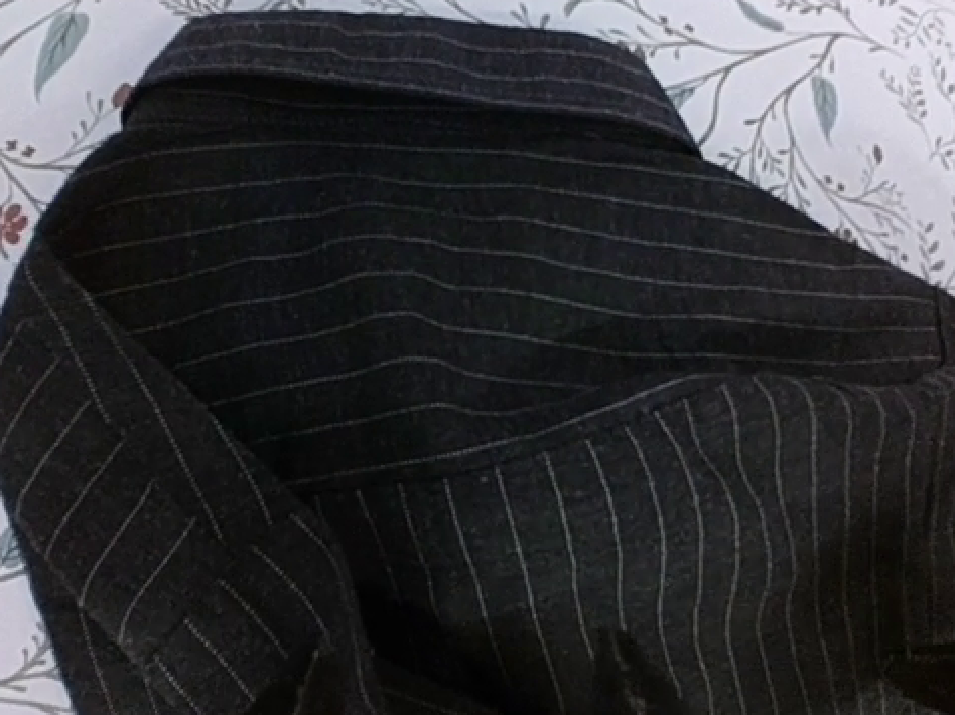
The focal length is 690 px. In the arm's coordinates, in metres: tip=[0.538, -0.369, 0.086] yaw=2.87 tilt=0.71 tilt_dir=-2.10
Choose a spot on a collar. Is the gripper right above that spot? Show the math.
Collar: at (416, 53)
Where the gripper would land: (412, 591)
Offset right in the image: about -0.001 m
Offset up in the image: about 0.143 m
Image right, in the arm's axes = (cos(yaw), sin(yaw)) = (cos(2.87), sin(2.87)) = (-0.963, 0.268)
Image up, in the arm's axes = (-sin(yaw), cos(yaw)) = (-0.268, -0.963)
Move = offset right * image right + offset up * image up = -0.001 * (-0.963, 0.268) + 0.143 * (-0.268, -0.963) = (-0.037, -0.138) m
New position = tip + move = (0.538, -0.369) + (-0.037, -0.138) = (0.501, -0.507) m
Distance to move = sqrt((-0.037)^2 + (-0.138)^2) = 0.143 m
Lined up (within 0.02 m)? 0.143 >= 0.02, so no
